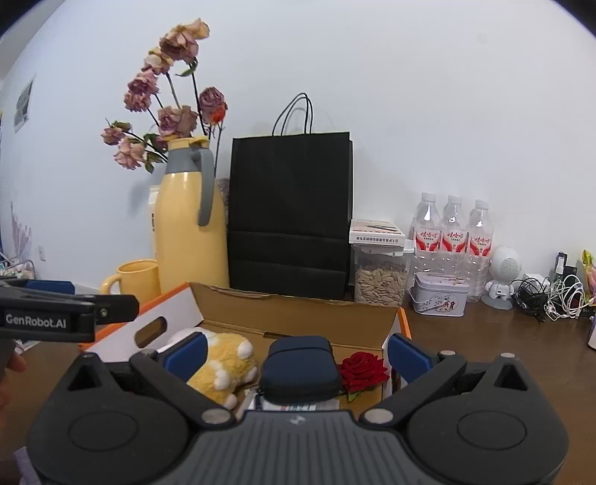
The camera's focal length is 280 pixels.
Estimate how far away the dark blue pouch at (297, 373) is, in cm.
23.7
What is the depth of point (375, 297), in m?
0.506
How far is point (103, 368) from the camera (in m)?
0.066
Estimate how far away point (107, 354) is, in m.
0.250
